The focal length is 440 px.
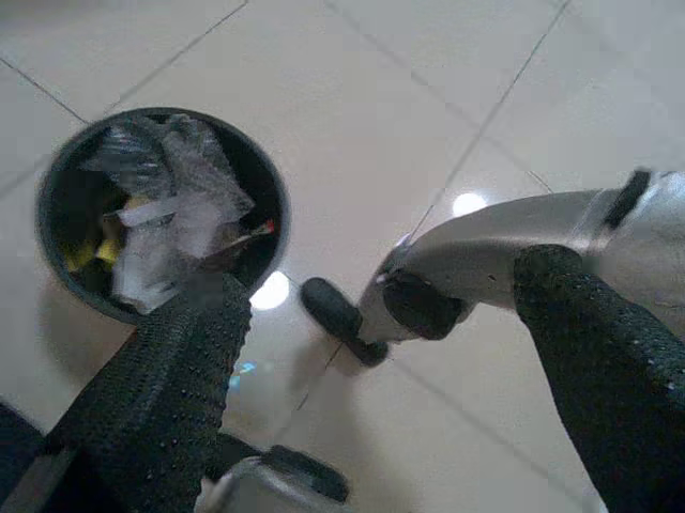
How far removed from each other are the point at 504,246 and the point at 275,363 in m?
0.475

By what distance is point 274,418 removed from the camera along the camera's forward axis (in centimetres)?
64.5

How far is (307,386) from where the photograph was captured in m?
0.671

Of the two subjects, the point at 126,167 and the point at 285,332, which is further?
the point at 285,332

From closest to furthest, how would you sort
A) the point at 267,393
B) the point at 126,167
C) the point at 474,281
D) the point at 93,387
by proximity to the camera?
the point at 93,387, the point at 474,281, the point at 126,167, the point at 267,393

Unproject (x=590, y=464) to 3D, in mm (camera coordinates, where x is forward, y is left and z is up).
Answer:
(75, -43, -36)

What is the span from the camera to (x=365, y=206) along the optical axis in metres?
0.764

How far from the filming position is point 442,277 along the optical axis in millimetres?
340

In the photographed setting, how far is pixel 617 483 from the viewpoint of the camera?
68 millimetres

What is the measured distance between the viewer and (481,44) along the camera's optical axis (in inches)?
36.45

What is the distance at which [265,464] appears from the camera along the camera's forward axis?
0.264 m

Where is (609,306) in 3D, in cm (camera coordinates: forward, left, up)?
(7.4, -4.6, -0.8)

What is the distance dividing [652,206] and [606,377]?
17.7cm

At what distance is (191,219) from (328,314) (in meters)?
0.267

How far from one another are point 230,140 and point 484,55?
0.682 metres

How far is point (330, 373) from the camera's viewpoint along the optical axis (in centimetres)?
68.6

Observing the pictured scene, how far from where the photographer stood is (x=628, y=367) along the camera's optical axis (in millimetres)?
64

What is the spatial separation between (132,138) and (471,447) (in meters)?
0.670

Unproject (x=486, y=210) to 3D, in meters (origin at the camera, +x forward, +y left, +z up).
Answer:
(0.309, -0.102, 0.034)

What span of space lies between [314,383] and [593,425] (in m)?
0.632

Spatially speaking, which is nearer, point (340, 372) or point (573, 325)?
point (573, 325)

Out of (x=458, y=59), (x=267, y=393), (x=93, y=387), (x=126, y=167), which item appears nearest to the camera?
(x=93, y=387)

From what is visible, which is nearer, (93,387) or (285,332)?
(93,387)
